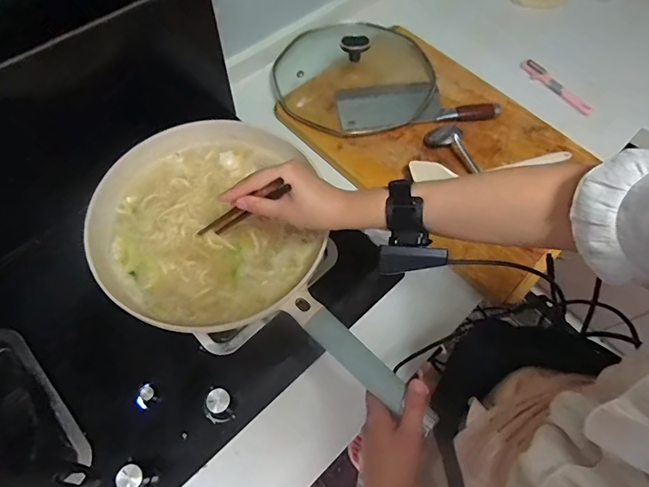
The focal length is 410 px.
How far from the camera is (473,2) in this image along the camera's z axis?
904 millimetres

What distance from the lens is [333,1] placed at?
811 millimetres

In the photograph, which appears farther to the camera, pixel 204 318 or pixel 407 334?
pixel 407 334

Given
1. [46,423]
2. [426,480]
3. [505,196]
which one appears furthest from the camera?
[46,423]

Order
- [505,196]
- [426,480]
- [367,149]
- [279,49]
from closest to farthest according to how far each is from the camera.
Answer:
[505,196]
[426,480]
[367,149]
[279,49]

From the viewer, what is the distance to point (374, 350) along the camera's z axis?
621 millimetres

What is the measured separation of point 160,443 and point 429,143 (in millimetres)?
636

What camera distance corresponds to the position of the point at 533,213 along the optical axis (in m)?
0.35

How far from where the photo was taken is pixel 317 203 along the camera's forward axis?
1.386 ft

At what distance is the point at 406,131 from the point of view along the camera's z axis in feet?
2.46

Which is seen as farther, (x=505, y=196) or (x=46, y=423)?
(x=46, y=423)

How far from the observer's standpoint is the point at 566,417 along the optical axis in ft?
0.94

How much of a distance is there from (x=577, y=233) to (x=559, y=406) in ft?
0.43

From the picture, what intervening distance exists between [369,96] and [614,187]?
0.55 meters

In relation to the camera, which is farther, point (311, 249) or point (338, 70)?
point (338, 70)

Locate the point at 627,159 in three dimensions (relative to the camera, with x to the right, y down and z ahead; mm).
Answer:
(222, -61, 297)

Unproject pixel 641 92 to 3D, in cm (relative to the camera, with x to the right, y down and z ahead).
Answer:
(68.2, -32.6, 87.4)

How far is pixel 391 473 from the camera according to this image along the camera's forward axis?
357 millimetres

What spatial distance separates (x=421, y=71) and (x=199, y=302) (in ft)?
2.05

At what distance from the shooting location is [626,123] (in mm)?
845

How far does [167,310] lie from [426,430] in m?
0.33

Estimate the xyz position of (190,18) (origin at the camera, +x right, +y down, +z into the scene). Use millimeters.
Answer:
(-218, -368, 669)

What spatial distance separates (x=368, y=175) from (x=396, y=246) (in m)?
0.33
